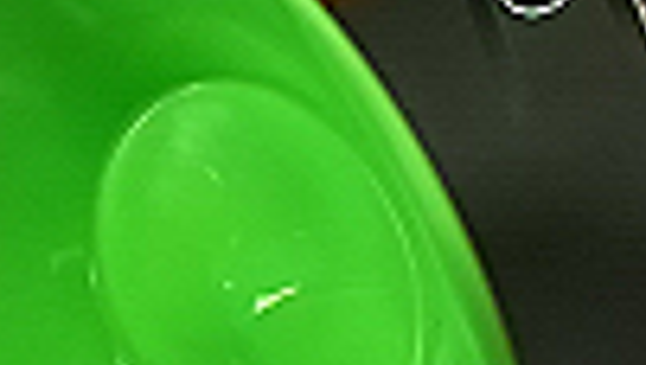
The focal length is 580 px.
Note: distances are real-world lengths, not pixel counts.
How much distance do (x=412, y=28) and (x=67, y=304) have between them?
1.103 ft

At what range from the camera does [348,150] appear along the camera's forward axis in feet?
0.470

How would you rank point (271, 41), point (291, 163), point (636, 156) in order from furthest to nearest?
point (636, 156) → point (291, 163) → point (271, 41)

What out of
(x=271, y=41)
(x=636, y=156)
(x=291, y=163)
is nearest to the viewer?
(x=271, y=41)

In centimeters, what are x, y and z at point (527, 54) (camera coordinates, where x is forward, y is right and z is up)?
(40.3, 14.5, 9.1)

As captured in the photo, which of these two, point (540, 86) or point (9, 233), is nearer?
point (9, 233)

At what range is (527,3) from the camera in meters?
0.399

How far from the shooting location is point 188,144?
16.8cm

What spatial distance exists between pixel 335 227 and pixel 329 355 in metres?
0.036

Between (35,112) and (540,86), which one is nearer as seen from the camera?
(35,112)

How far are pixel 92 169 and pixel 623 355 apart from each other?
1.169 feet

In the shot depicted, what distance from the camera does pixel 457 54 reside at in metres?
0.422

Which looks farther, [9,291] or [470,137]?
[470,137]

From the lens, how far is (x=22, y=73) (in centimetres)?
15.8

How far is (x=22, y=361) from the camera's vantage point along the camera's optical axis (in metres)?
0.171

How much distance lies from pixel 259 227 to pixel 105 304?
0.058m

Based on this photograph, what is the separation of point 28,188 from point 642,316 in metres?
0.368

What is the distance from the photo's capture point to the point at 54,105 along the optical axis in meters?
0.165

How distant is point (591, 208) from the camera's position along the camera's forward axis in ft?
1.261

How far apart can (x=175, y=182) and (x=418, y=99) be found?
0.289 m

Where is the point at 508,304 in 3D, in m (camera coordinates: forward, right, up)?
(0.406, 0.132, -0.086)

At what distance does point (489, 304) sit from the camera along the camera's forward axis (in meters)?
0.086

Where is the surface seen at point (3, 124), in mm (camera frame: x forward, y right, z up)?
(162, -87, 16)
